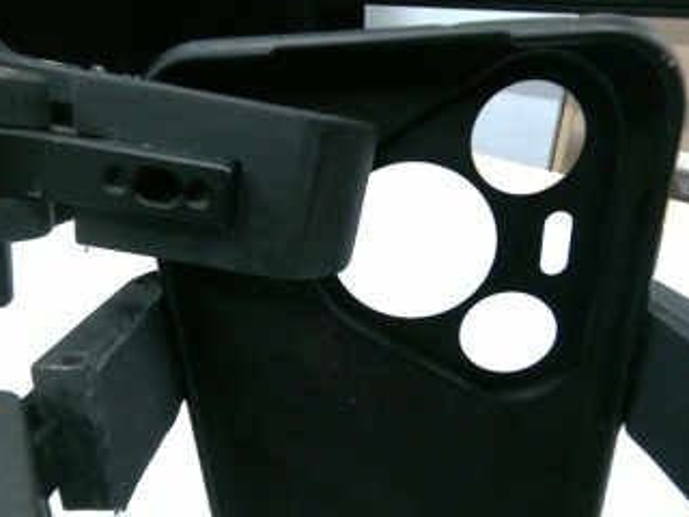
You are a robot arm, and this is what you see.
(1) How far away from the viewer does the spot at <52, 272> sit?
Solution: 0.359m
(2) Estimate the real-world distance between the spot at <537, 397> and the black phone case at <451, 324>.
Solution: 0.019m
